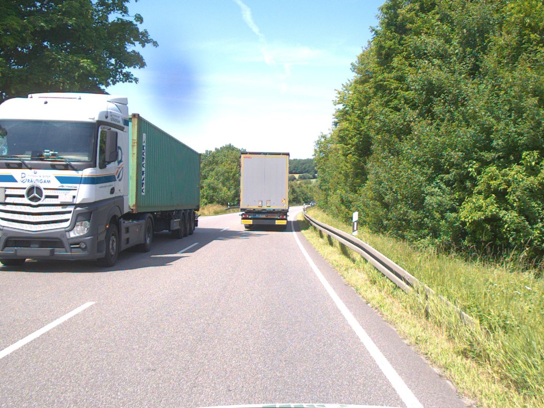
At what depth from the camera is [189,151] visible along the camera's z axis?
23.5 m

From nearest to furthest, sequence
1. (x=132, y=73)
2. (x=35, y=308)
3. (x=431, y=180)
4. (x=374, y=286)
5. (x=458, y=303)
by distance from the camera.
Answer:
(x=458, y=303) → (x=35, y=308) → (x=374, y=286) → (x=431, y=180) → (x=132, y=73)

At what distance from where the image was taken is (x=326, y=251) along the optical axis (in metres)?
16.6

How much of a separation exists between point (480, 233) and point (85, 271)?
8742 mm

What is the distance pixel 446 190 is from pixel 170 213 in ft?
37.5

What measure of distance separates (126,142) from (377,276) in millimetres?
6822

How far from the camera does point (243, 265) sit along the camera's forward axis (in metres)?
13.4

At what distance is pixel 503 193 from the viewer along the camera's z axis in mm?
12705

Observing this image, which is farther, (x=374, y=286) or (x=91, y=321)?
(x=374, y=286)

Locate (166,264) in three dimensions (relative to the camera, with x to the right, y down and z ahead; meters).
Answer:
(-2.54, 1.40, 13.26)

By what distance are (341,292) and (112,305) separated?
12.4 feet

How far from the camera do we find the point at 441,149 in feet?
46.0

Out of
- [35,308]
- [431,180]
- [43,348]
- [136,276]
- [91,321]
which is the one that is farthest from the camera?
[431,180]

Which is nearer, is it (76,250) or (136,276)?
(136,276)

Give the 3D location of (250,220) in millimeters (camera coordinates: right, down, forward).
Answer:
(-1092, 800, 27850)

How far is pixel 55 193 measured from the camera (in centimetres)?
1266

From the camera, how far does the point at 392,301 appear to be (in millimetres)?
8182

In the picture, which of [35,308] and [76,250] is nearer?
[35,308]

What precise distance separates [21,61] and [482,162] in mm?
15510

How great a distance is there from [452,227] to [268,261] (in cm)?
463

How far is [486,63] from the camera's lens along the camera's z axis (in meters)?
13.9

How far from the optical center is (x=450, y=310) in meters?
6.05

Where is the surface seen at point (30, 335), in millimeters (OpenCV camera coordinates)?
(-2756, 1427, 6283)
